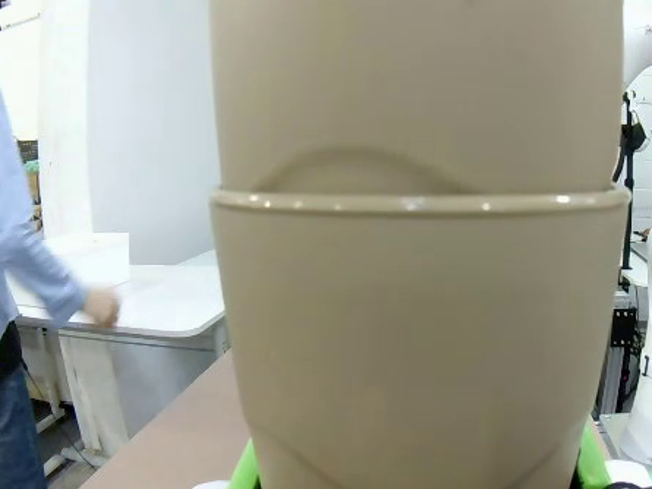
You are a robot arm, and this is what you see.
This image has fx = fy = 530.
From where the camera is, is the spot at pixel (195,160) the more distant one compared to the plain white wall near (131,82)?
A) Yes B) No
A) Yes
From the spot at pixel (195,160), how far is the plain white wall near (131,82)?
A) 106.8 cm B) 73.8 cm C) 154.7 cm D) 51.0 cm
B) 73.8 cm
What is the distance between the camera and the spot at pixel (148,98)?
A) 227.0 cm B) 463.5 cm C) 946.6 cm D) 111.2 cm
A) 227.0 cm
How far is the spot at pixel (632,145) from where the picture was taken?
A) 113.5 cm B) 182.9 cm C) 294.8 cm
B) 182.9 cm
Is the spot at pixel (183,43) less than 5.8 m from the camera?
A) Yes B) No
A) Yes
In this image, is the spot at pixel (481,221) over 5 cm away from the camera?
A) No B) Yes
B) Yes
